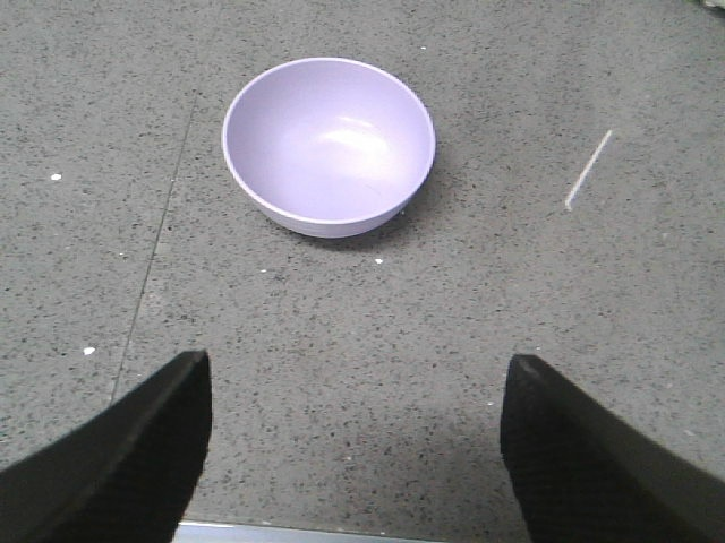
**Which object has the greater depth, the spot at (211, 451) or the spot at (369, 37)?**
the spot at (369, 37)

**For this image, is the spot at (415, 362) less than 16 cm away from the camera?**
no

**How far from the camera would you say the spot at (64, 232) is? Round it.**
approx. 37 cm

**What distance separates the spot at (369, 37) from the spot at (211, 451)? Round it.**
approx. 35 cm

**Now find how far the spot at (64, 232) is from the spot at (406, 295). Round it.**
approx. 23 cm

